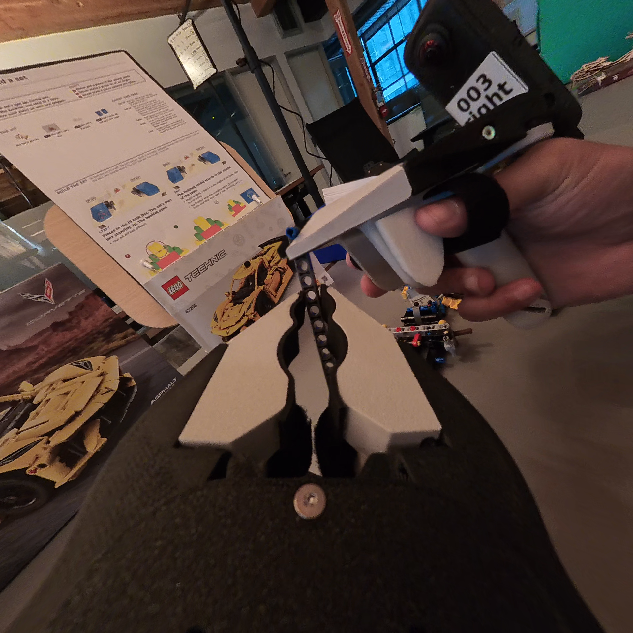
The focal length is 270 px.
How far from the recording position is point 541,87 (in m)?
0.146

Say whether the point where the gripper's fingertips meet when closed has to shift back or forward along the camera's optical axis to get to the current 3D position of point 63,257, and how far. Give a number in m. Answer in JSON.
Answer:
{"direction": "forward", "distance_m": 3.021}

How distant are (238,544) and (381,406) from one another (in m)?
0.044

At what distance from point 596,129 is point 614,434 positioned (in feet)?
2.135

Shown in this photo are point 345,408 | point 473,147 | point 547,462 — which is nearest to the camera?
point 345,408

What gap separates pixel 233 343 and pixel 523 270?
168 millimetres

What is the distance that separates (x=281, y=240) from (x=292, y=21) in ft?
19.669

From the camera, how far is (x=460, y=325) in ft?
0.930

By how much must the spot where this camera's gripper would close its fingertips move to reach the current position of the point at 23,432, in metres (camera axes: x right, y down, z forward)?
(-0.352, 0.154, 0.167)

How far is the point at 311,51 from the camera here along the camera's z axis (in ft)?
15.235

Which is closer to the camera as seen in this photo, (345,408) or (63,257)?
(345,408)

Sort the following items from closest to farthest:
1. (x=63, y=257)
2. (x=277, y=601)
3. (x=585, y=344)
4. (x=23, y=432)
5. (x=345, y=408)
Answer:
(x=277, y=601), (x=345, y=408), (x=585, y=344), (x=23, y=432), (x=63, y=257)

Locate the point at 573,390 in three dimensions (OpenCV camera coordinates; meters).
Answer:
(0.180, 0.052, 0.186)

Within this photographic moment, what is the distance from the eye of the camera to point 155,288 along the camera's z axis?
13.99 inches

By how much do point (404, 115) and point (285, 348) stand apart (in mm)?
5804

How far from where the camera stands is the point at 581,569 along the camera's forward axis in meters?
0.127

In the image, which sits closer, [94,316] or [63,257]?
[94,316]

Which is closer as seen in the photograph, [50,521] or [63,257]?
[50,521]

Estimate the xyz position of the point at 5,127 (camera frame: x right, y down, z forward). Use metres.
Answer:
(-0.450, -0.274, 0.384)

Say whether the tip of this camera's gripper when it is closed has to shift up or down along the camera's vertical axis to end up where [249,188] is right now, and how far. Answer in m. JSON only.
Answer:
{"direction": "up", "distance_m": 0.233}

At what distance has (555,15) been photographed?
81.8 centimetres

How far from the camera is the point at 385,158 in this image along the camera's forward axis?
1451 millimetres

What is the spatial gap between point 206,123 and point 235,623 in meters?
5.123

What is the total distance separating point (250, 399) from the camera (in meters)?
0.074

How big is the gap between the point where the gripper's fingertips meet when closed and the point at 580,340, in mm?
219

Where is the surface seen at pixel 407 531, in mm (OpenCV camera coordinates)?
(16, 37, 46)

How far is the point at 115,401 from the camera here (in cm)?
38.0
